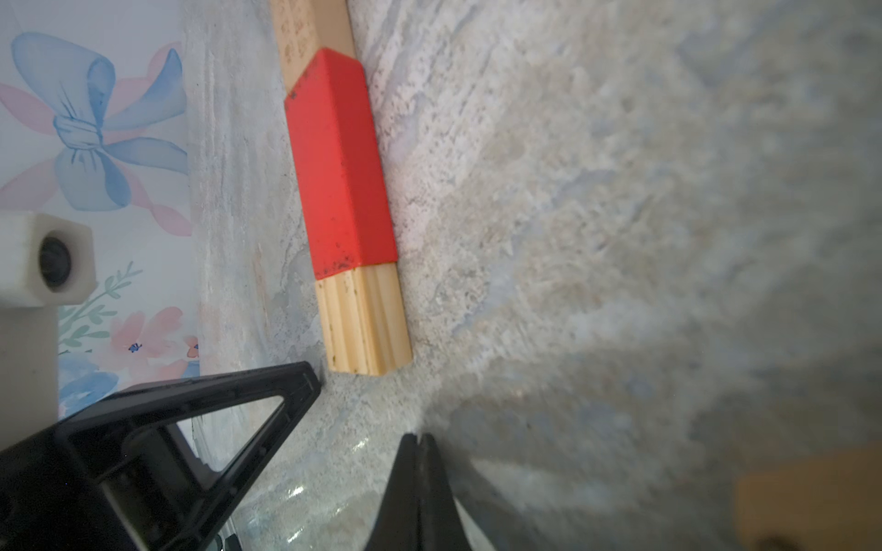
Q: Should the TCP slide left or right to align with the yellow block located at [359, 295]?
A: Left.
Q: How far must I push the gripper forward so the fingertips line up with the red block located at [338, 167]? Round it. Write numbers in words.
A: Three centimetres.
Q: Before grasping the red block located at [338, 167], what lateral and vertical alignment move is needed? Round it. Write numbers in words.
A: Left two centimetres, up seven centimetres.
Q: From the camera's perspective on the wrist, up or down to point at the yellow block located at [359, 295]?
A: Up.
